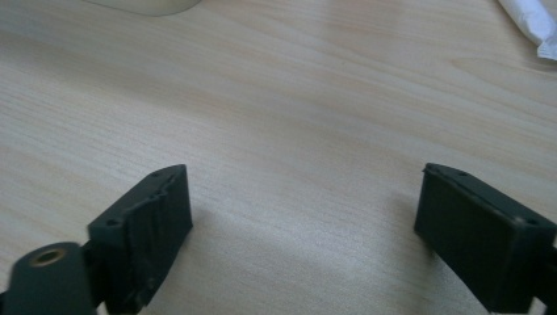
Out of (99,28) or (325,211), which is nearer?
(325,211)

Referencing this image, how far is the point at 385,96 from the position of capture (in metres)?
0.132

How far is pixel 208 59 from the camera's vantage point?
0.143 m

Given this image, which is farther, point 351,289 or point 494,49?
point 494,49

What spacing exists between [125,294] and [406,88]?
13.4 cm

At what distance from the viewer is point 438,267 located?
0.317ft

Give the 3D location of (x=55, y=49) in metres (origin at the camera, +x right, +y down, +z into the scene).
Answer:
(-0.115, -0.056, 0.147)

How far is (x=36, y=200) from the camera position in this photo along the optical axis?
10.8cm

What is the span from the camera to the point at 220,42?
0.149 m

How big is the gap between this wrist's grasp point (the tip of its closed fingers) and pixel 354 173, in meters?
0.021

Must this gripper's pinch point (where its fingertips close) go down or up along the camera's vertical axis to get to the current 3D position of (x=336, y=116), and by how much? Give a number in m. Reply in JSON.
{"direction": "up", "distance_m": 0.025}

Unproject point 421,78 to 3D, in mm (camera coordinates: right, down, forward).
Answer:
(69, -38, 137)

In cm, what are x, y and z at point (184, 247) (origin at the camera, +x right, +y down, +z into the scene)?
(-3.3, 3.2, 10.0)

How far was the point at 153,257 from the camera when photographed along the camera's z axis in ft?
0.225

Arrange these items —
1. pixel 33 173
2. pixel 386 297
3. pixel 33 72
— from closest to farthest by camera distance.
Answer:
pixel 386 297 < pixel 33 173 < pixel 33 72

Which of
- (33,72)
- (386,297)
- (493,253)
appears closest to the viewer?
(493,253)

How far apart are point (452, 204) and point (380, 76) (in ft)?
0.271

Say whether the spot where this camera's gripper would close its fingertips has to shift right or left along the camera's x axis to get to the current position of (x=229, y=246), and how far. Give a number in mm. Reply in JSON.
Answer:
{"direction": "left", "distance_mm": 26}

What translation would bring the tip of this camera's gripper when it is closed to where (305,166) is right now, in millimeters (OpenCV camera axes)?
(2, -3, 2)

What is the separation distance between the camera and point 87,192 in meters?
0.109

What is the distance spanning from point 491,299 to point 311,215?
0.056 m

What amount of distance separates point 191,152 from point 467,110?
123 millimetres

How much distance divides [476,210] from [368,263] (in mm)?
42

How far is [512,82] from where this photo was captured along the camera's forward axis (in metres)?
0.136

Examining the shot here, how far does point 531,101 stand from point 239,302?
153mm

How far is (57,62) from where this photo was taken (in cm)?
14.2

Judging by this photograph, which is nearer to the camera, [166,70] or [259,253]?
[259,253]
